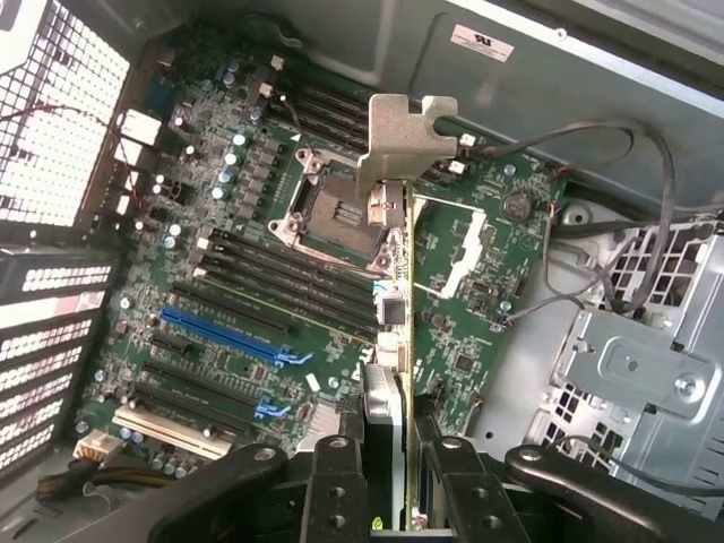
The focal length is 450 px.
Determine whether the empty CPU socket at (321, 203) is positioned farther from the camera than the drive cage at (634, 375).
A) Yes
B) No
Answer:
A
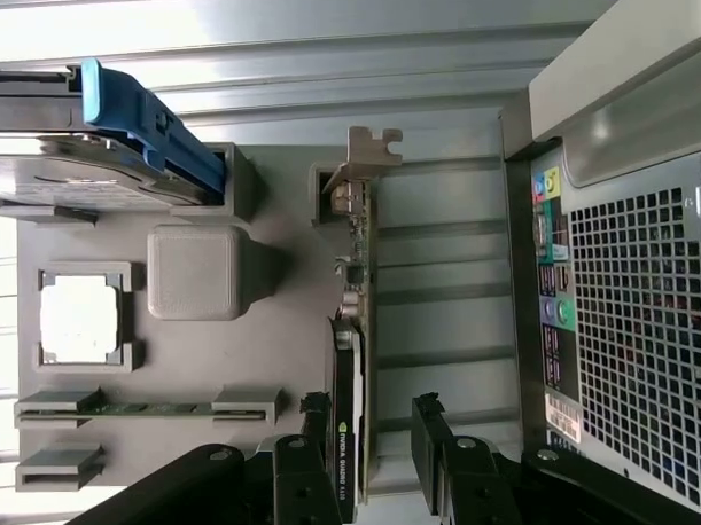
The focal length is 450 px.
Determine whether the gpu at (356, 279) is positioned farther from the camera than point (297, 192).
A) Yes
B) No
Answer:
B
